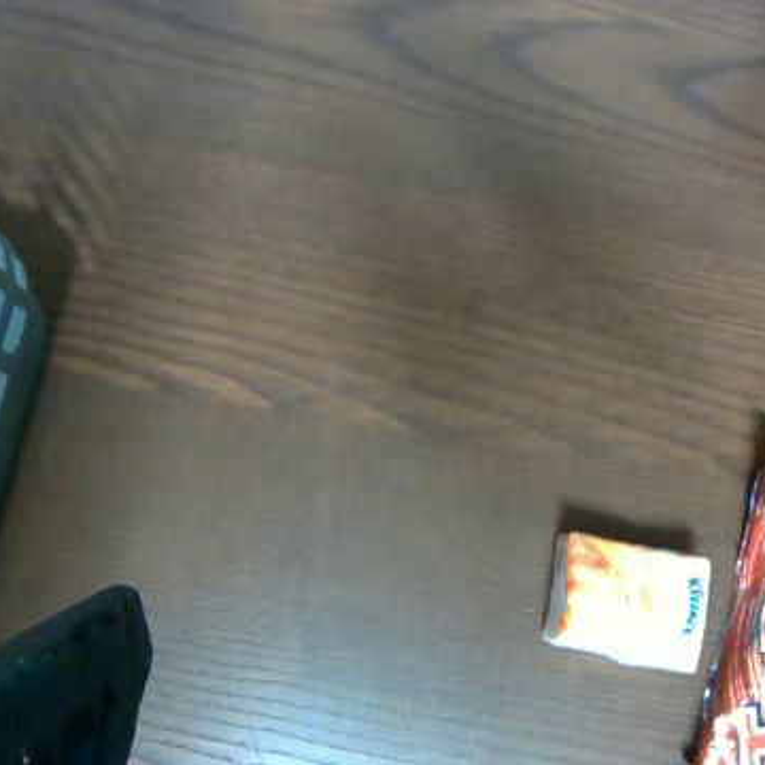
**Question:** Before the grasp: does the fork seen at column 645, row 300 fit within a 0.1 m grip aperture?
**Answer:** I can't spot any fork.

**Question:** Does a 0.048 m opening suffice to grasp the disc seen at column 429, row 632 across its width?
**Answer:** I don't see any disc in this image.

